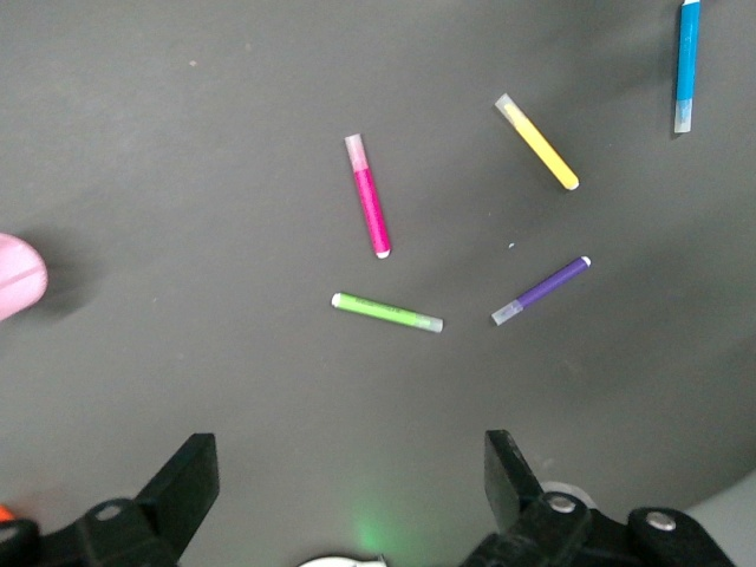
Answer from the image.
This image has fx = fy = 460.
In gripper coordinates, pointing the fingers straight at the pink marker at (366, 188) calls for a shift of 0.6 cm left and 14.0 cm up.
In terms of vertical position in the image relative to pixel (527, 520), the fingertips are further up.
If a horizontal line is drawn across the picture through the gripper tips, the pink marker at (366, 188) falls above it.
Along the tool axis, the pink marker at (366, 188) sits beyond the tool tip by 33.5 cm.
